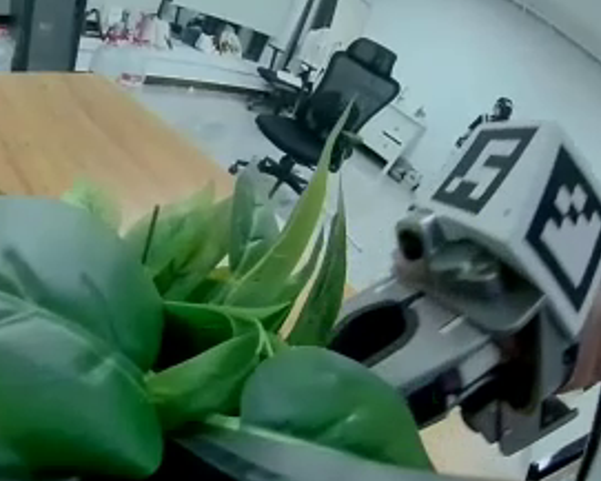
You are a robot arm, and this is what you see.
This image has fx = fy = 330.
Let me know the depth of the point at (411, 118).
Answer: It's roughly 4.59 m from the lens.
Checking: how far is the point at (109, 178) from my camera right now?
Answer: It's about 0.37 m away.
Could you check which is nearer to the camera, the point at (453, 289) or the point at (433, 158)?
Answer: The point at (453, 289), by the look of it.
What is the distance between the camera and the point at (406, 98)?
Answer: Around 5.00 m.
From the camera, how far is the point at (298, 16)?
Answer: About 4.42 m.
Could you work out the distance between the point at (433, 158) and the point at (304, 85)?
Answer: ~2.05 m
